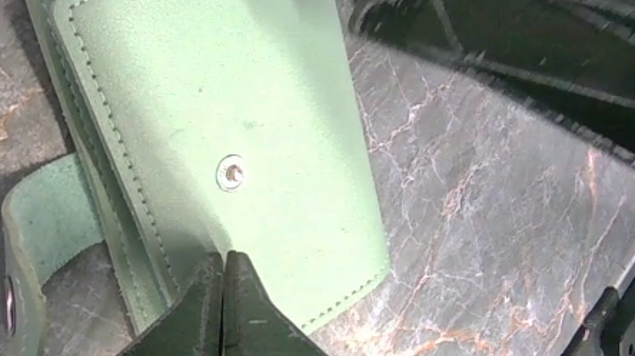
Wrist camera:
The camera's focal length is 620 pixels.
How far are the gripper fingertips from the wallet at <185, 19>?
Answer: 5.8 centimetres from the fingertips.
